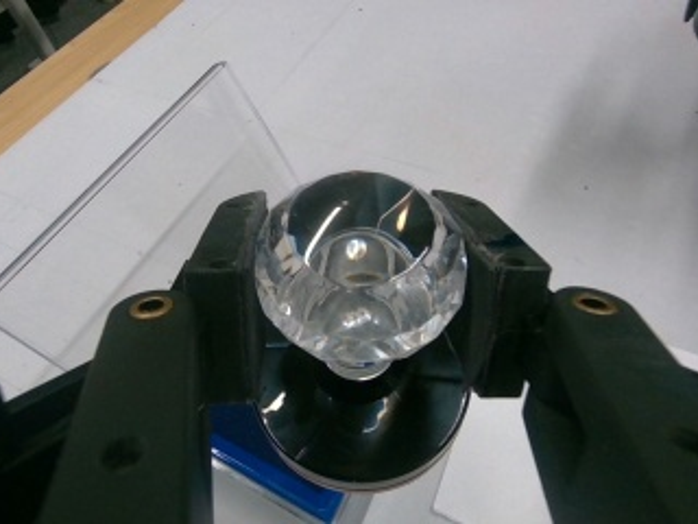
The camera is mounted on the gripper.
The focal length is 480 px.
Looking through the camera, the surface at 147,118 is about thirty-three centimetres away.
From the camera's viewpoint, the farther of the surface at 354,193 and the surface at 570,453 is the surface at 354,193.
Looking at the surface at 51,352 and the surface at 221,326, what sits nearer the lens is the surface at 221,326.
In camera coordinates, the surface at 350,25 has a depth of thirty-eight centimetres.
